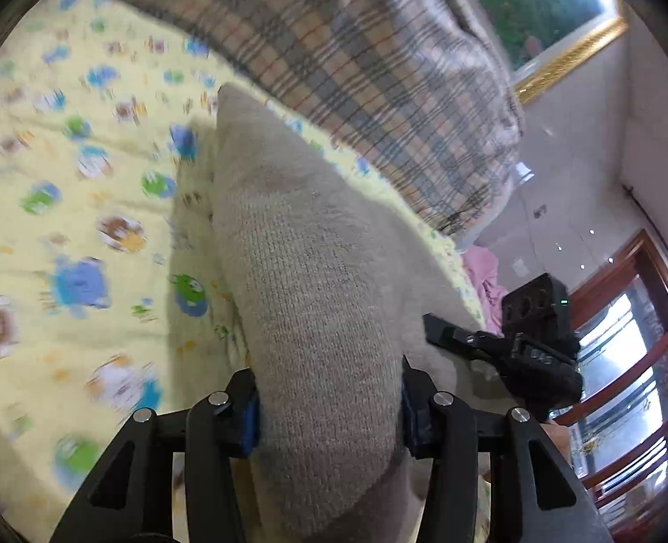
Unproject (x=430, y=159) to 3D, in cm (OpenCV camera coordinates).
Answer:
(20.2, -23.3, 50.4)

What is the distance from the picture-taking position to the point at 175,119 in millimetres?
182

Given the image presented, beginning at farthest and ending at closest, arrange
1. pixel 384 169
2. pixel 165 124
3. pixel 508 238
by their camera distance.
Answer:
pixel 508 238, pixel 384 169, pixel 165 124

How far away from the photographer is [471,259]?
1.022m

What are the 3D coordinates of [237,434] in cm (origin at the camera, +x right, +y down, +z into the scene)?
(-2.7, 4.6, 6.3)

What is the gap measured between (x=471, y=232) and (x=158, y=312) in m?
0.821

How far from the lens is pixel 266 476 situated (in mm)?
69

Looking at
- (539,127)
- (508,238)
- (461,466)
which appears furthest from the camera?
(508,238)

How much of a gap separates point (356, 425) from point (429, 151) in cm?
53.9

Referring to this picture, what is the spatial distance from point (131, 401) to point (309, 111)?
0.409 m

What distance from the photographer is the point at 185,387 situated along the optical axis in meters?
0.106

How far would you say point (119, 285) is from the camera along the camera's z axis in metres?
0.102

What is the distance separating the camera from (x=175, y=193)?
0.154 metres

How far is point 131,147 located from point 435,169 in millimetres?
549

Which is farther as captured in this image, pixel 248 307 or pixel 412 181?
pixel 412 181

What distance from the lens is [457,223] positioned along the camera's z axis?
0.688 meters

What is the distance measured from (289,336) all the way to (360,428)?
3.7 cm

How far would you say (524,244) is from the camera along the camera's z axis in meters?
1.300

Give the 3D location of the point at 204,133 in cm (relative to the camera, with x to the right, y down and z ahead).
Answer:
(-11.6, -12.5, 20.0)

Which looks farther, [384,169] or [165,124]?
[384,169]

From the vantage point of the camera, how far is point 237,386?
0.082m

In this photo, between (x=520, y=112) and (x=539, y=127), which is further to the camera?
(x=539, y=127)

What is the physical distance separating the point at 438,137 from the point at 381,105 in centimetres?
15.5
